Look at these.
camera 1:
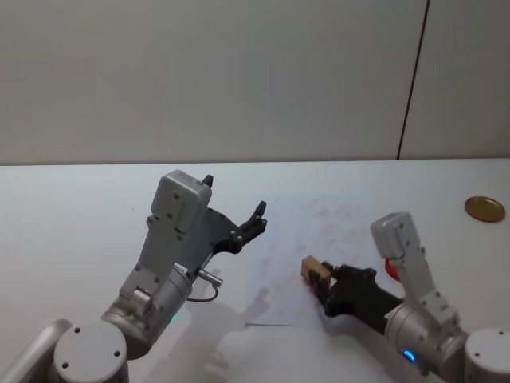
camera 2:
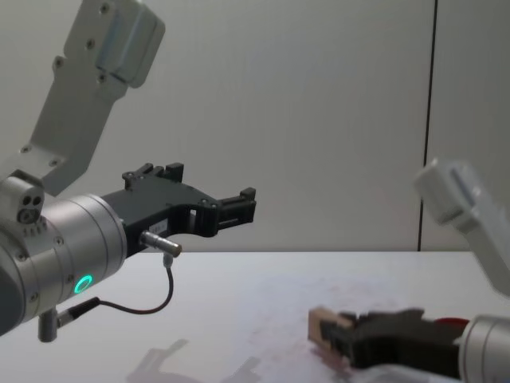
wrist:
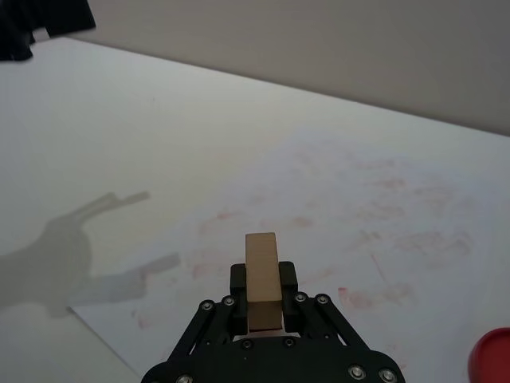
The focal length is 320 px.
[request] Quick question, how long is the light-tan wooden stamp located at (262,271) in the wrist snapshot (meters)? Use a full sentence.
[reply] The true length of the light-tan wooden stamp located at (262,271) in the wrist snapshot, not its pixel size, is 0.053 metres.
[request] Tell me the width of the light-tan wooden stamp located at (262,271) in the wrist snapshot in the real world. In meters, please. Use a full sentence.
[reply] The real width of the light-tan wooden stamp located at (262,271) in the wrist snapshot is roughly 0.017 metres.
